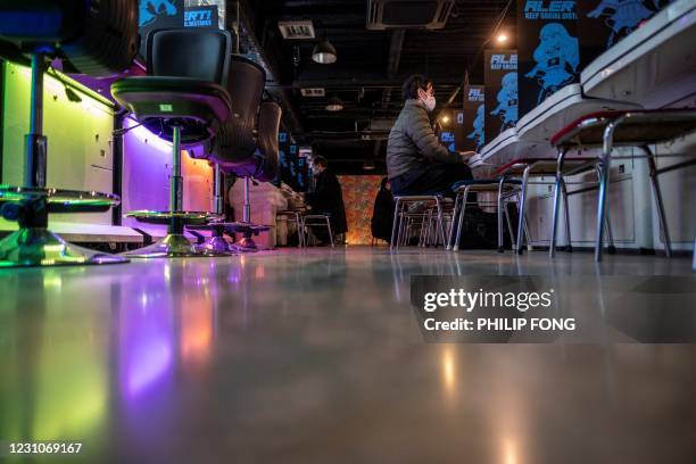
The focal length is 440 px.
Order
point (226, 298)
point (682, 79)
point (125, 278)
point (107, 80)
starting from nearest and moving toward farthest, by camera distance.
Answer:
point (226, 298)
point (125, 278)
point (682, 79)
point (107, 80)

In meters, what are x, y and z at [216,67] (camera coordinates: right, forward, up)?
(-0.75, 2.53, 0.94)

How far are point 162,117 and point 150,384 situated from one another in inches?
86.7

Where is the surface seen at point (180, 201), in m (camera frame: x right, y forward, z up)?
(-0.94, 2.49, 0.17)

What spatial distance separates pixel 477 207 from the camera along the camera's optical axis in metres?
4.38

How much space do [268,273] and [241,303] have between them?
61cm

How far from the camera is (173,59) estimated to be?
2.80m

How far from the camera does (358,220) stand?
17438 millimetres

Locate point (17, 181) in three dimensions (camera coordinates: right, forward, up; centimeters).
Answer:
(-167, 224, 26)

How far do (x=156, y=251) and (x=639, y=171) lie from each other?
9.82 ft

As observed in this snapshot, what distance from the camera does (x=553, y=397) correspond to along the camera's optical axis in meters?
0.24

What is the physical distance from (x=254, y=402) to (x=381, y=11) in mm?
5783

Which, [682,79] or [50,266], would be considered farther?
[682,79]

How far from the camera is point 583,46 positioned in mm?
3412

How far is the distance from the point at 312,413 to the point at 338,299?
44 centimetres

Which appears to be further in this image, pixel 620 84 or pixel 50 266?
pixel 620 84

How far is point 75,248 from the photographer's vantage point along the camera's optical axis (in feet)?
5.50

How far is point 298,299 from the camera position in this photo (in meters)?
0.66

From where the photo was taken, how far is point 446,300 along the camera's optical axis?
0.58 metres

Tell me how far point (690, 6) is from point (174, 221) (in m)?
2.54

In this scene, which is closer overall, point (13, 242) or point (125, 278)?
point (125, 278)

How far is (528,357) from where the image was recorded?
322mm

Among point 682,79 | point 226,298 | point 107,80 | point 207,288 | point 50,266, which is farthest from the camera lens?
point 107,80
